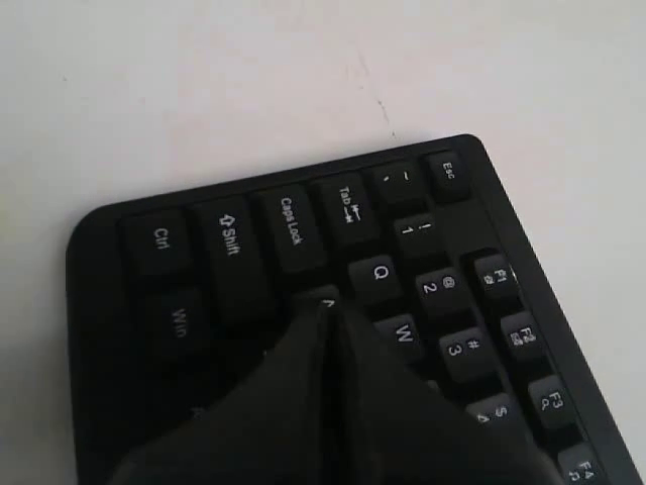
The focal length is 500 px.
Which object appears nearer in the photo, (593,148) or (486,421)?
(486,421)

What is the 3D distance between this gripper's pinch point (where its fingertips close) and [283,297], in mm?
28

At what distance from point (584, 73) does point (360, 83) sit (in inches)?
4.41

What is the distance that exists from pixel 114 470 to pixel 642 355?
179 mm

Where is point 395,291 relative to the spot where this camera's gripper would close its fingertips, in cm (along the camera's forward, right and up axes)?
(2.8, 2.0, 1.3)

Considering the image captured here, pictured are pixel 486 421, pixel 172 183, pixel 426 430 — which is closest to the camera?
pixel 426 430

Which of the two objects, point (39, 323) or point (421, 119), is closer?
point (39, 323)

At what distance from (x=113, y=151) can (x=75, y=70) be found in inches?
1.41

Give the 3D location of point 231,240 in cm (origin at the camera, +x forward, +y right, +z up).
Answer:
(14.5, -2.7, -0.6)

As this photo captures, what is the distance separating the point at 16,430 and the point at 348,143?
13.9 centimetres

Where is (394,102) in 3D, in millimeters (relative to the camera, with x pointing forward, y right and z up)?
(205, 29, 49)

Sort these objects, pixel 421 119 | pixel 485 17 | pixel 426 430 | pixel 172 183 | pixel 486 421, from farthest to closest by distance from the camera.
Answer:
1. pixel 485 17
2. pixel 421 119
3. pixel 172 183
4. pixel 486 421
5. pixel 426 430

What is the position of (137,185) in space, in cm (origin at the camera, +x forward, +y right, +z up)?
(16.8, -6.2, 1.2)

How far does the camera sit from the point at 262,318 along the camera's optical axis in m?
0.139

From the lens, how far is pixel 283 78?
0.649 feet

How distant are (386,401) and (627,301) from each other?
161 millimetres

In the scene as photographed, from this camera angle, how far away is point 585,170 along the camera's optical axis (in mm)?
212

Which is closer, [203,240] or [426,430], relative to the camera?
[426,430]

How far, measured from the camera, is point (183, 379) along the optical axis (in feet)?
0.428

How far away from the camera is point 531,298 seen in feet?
0.514

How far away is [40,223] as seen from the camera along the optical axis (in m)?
0.156

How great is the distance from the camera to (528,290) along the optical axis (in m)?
0.158

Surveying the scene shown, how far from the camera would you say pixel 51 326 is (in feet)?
0.478

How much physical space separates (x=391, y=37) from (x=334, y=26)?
0.083ft

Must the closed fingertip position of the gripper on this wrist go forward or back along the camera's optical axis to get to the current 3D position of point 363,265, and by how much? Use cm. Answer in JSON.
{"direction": "forward", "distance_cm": 2.9}

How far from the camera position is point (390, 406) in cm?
6.9

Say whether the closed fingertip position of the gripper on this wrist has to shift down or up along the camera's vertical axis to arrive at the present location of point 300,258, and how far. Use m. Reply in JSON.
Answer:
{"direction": "up", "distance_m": 0.023}
